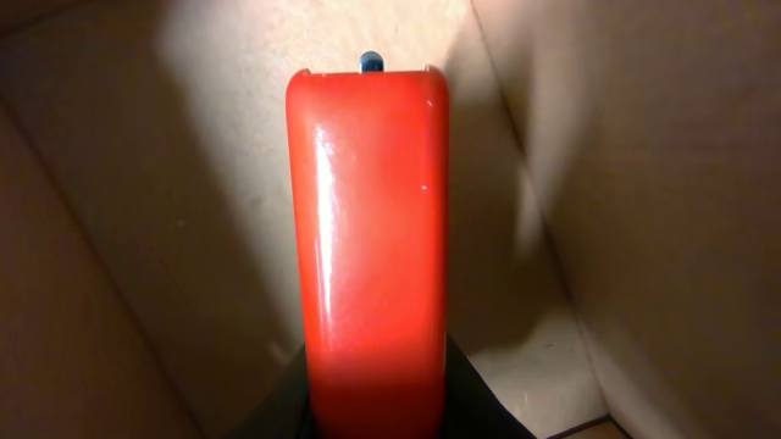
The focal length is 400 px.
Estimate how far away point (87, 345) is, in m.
0.100
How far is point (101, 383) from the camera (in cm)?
10.0
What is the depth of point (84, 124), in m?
0.108
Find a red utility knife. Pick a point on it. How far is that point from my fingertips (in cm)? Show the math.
Where the fingertips would meet: pixel (386, 363), depth ≈ 9.5 cm
Red utility knife: pixel (367, 116), depth ≈ 5.1 cm
Forward = object depth - fingertip depth = 5.1 - 9.5 = -4.4 cm
Right of the fingertips ≈ -0.2 cm
Down from the fingertips ≈ -4.8 cm
Total distance = sqrt(forward^2 + right^2 + down^2) = sqrt((-4.4)^2 + (-0.2)^2 + (-4.8)^2) = 6.5 cm
